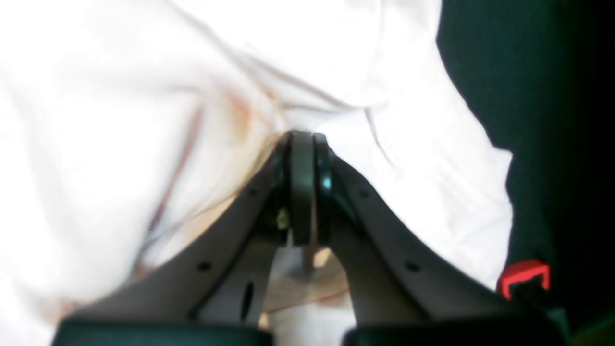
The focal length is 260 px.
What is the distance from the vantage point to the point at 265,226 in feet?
0.260

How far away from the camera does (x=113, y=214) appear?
4.35 inches

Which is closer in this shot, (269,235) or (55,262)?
(269,235)

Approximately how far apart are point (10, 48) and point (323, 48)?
11.7cm

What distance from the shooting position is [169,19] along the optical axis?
10.0 centimetres

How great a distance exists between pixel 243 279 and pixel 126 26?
0.102 meters

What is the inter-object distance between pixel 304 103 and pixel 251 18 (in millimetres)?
38

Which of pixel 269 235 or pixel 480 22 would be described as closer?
pixel 269 235

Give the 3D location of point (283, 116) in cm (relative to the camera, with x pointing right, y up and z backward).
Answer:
(-1.1, 2.4, -11.4)

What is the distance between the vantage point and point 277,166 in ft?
0.299

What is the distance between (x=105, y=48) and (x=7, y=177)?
6.6 cm

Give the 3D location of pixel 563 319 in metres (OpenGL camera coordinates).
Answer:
(0.129, -0.074, -0.130)

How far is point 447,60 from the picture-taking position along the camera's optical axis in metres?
0.116

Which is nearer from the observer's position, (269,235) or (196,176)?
(269,235)

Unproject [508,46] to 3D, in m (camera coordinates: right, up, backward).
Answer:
(0.091, 0.058, -0.118)

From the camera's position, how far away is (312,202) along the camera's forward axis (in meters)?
0.089

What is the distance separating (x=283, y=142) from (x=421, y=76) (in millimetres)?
67

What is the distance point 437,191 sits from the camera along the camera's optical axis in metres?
0.129

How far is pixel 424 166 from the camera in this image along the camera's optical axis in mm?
125

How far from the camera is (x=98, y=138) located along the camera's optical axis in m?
0.104

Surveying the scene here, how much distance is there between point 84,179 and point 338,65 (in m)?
0.114
